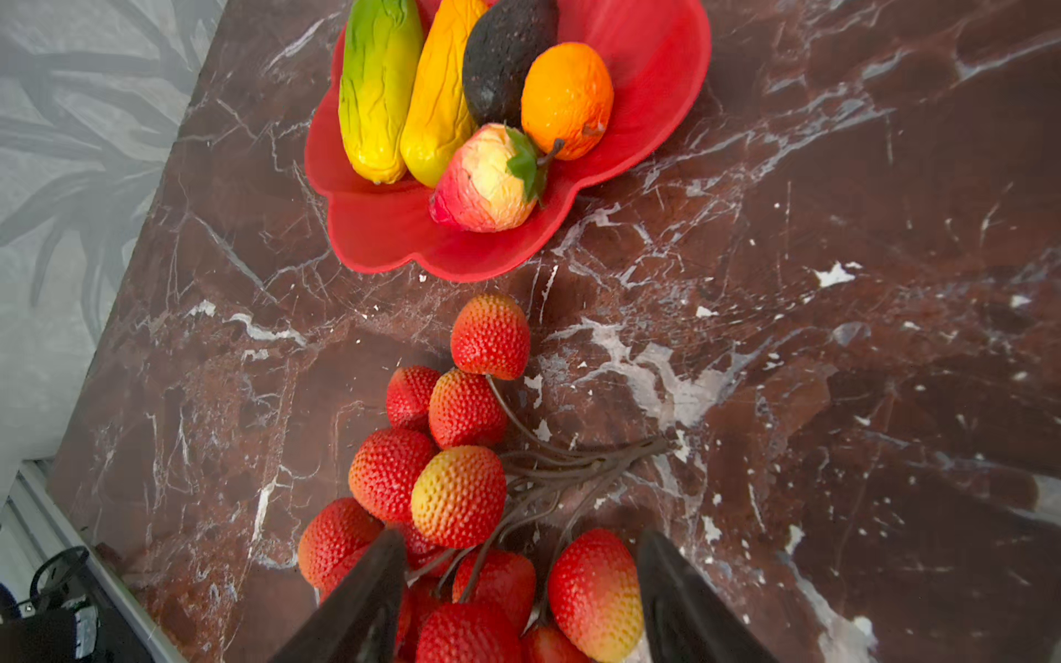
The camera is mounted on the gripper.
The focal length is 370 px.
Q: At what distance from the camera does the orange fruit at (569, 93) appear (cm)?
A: About 17.8 cm from the camera.
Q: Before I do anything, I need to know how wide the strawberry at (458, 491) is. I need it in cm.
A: Somewhere near 3.6 cm.
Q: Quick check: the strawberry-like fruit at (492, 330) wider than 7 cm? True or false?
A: false
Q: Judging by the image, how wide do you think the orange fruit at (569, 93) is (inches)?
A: About 1.8 in, judging by the image.
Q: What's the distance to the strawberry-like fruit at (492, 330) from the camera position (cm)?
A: Around 16.4 cm.
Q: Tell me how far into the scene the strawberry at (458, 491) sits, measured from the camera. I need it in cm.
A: Maybe 13.9 cm.
